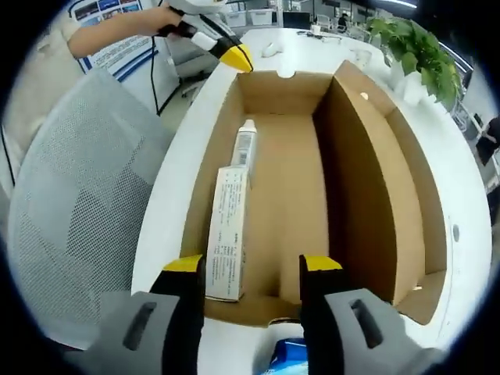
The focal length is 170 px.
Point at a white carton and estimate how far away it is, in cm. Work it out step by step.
Position in the image: (227, 231)
Edge pixels: (208, 231), (244, 234)
Size in the image = √((244 − 208)² + (234 − 231)²) = 36 px
True size ≈ 2.8 cm
Distance from the camera = focal length × true size ÷ size in the image = 170 × 2.8 ÷ 36 = 13.2 cm
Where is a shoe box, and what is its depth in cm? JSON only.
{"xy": [312, 196], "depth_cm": 19.5}
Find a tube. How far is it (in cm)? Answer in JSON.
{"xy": [244, 148], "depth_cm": 20.6}
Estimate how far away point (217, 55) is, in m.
0.169
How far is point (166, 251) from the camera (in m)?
0.184
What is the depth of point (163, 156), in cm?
27.9
